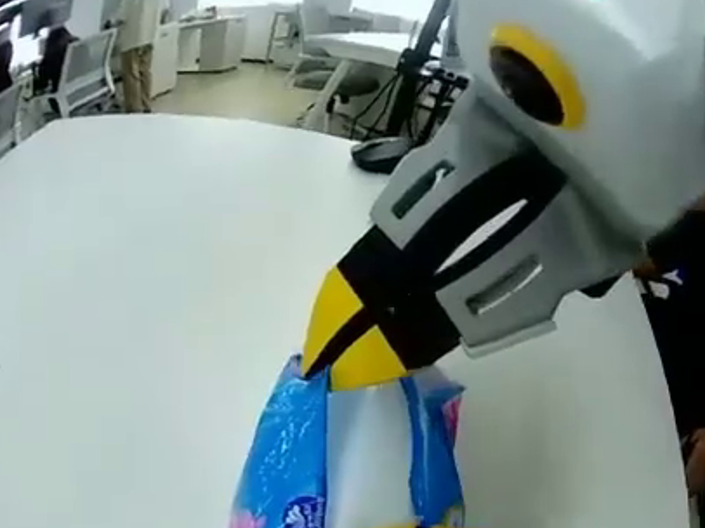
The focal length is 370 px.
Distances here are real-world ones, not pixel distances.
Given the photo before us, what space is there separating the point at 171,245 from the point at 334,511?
259mm

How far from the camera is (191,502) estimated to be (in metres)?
0.15

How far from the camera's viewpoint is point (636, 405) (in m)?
0.22

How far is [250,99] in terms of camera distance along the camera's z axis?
9.076 ft

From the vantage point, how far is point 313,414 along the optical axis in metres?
0.13

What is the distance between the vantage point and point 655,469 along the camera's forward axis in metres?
0.18

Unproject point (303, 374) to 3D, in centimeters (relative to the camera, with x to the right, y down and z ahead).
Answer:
(-2.1, 4.4, 14.3)

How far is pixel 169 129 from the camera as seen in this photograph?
489mm

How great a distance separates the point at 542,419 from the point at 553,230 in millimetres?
175

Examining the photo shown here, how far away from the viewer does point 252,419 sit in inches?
7.37

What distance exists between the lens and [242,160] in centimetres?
41.4

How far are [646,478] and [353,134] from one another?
7.511 ft

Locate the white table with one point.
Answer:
[96, 304]

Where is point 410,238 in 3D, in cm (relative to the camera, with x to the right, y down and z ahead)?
(1.9, -0.9, 12.2)

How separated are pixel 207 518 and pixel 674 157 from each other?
219mm

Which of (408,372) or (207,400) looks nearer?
(408,372)

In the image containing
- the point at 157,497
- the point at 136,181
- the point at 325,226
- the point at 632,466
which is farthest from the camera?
the point at 136,181

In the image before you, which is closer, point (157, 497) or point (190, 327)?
point (157, 497)

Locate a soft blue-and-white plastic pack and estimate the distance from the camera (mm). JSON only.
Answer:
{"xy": [348, 469], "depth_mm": 117}
